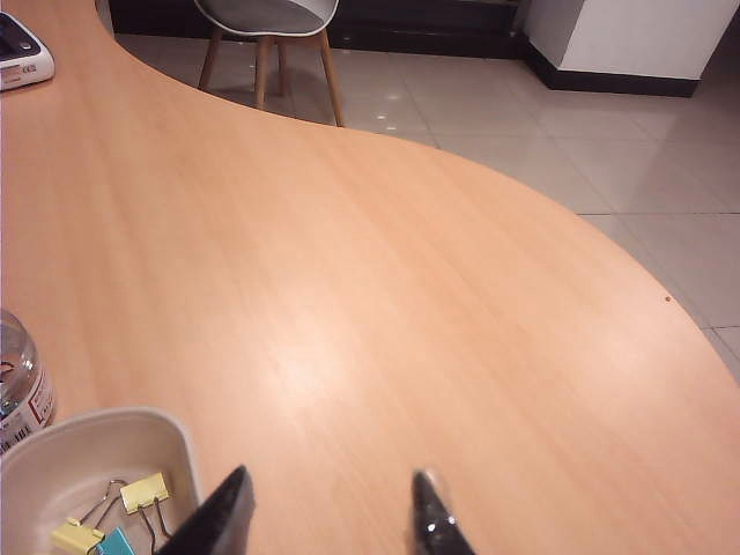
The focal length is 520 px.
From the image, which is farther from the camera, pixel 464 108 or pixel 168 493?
pixel 464 108

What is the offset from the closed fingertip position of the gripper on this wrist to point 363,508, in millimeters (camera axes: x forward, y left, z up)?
(269, 0, -124)

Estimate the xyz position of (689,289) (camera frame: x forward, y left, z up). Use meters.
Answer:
(1.819, -1.077, -0.048)

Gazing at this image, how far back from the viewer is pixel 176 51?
9.002 ft

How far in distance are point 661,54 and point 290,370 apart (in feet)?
10.85

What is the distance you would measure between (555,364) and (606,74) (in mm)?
3016

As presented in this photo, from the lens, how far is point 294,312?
1.604ft

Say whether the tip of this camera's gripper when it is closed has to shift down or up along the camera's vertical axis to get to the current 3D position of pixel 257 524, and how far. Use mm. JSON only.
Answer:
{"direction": "down", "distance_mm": 126}

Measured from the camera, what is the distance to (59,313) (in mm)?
448

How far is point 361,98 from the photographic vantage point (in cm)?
261.8

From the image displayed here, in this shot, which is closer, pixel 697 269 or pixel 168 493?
pixel 168 493

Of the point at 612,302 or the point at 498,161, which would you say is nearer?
the point at 612,302

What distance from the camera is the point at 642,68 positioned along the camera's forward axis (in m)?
3.01

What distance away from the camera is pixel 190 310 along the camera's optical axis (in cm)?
47.3

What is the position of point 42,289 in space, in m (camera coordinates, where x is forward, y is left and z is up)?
(0.464, 0.294, -0.012)

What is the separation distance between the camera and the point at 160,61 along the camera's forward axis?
2.62 meters

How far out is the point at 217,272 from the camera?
513 millimetres

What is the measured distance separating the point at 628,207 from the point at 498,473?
2.06 metres

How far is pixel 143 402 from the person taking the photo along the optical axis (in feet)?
1.31

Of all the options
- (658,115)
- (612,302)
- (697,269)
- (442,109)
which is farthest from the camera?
(658,115)

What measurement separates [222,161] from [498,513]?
0.51 meters

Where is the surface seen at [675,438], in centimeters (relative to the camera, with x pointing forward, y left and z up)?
(44.8, -25.4, -13.8)

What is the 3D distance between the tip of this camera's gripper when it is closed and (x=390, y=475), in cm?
31.0

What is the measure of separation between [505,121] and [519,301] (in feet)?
7.52

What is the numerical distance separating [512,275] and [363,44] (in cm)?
291.2

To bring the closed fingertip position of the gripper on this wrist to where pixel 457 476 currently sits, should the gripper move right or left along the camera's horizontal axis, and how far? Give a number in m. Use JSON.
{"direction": "right", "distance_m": 0.069}

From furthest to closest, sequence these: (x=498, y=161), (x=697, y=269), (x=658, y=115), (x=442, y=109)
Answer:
(x=658, y=115) > (x=442, y=109) > (x=498, y=161) > (x=697, y=269)
